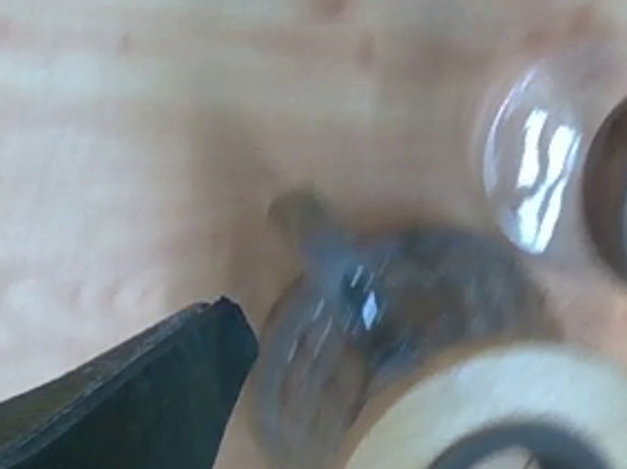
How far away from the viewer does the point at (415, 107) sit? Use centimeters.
33.0 centimeters
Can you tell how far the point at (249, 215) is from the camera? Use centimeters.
33.1 centimeters
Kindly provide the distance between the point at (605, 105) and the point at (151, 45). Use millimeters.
158 millimeters
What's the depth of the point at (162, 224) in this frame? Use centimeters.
32.8 centimeters
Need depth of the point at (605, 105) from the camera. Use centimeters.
33.9 centimeters
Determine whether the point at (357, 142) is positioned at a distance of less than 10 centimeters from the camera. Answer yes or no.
no
